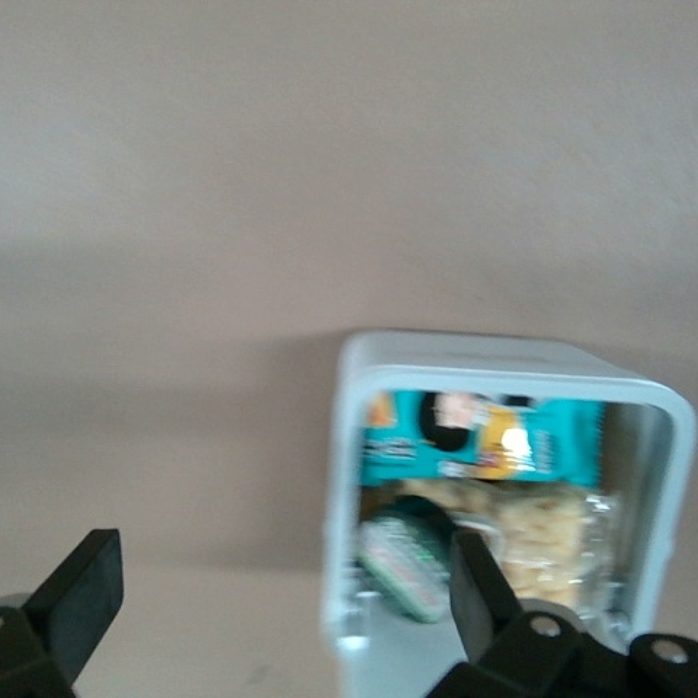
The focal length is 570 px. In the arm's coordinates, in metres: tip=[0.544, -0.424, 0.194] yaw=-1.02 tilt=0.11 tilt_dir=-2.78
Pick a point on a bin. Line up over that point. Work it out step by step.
Bin: pixel (354, 496)
Spot straight below the gripper: (311, 394)
Offset right in the picture ≈ 0.022 m
Offset up in the picture ≈ -0.015 m
Picture right, in the arm's axes = (cos(yaw), sin(yaw)) = (cos(-1.02), sin(-1.02)) = (0.523, -0.852)
Picture up, in the arm's axes = (-sin(yaw), cos(yaw)) = (0.852, 0.523)
Move = offset right × picture right + offset up × picture up = 0.022 × (0.523, -0.852) + (-0.015) × (0.852, 0.523) = (-0.001, -0.027) m
Target = tip + move = (0.544, -0.424) + (-0.001, -0.027) = (0.543, -0.451) m
Distance to move = √((-0.001)² + (-0.027)²) = 0.027 m
Lined up already (within 0.02 m)? 0.027 ≥ 0.02, so no
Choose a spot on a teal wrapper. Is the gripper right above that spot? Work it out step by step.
Teal wrapper: pixel (480, 438)
Spot straight below the gripper: (311, 394)
Offset right in the picture ≈ 0.078 m
Offset up in the picture ≈ 0.008 m, after correcting for the viewing angle (in raw pixels, the point is below the landing spot)
Picture right, in the arm's axes = (cos(yaw), sin(yaw)) = (cos(-1.02), sin(-1.02)) = (0.523, -0.852)
Picture up, in the arm's axes = (-sin(yaw), cos(yaw)) = (0.852, 0.523)
Move = offset right × picture right + offset up × picture up = 0.078 × (0.523, -0.852) + 0.008 × (0.852, 0.523) = (0.048, -0.062) m
Target = tip + move = (0.544, -0.424) + (0.048, -0.062) = (0.592, -0.486) m
Distance to move = √(0.048² + (-0.062)²) = 0.078 m
Lined up (within 0.02 m)? 0.078 ≥ 0.02, so no
